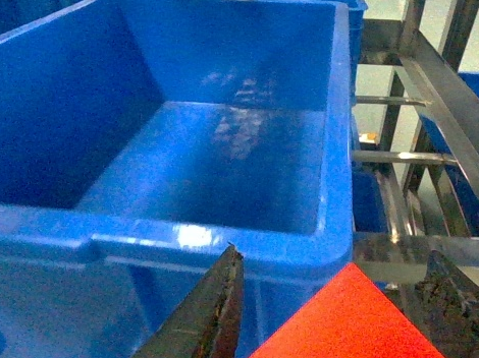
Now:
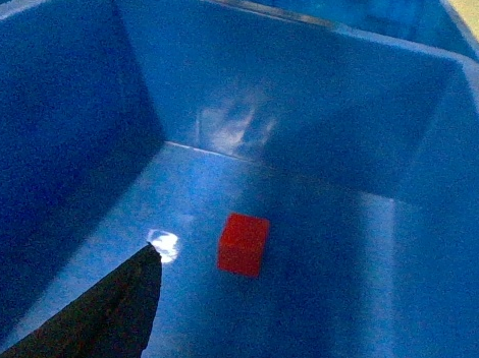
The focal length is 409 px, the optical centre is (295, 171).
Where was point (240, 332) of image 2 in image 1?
[221, 178]
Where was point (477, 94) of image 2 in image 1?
[338, 16]
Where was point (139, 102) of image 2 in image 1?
[142, 74]
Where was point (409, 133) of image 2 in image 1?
[318, 60]
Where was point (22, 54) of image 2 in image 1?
[74, 35]
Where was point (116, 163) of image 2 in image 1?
[133, 115]
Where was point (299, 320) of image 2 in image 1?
[257, 171]
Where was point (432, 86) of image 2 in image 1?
[323, 25]
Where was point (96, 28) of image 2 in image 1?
[110, 25]
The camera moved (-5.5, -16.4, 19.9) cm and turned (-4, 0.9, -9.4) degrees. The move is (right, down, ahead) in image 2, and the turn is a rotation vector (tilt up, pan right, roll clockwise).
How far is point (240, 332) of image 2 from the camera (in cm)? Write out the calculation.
In image 1: (221, 178)
Lens distortion: small
With the camera's turn undone = (221, 178) rotated by (4, -0.9, 9.4) degrees = (216, 137)
Shift in y = 137 - 332 = -195 px
Pixels from centre = 137 - 171 = -34 px
Depth = (focal length · move down - pixels from centre · move ahead) / shift = (409 · (-16.4) - (-34) · 19.9) / (-195) = (-6707.6 - (-676.6)) / (-195) = -6031 / (-195) = 30.9 cm
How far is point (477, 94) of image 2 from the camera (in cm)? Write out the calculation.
In image 1: (338, 16)
Lens distortion: small
With the camera's turn undone = (338, 16) rotated by (4, -0.9, 9.4) degrees = (360, -8)
Shift in x = 360 - 477 = -117 px
Pixels from centre = 360 - 295 = 65 px
Depth = (focal length · move right - pixels from centre · move ahead) / shift = (409 · (-5.5) - 65 · 19.9) / (-117) = (-2249.5 - 1293.5) / (-117) = -3543 / (-117) = 30.3 cm
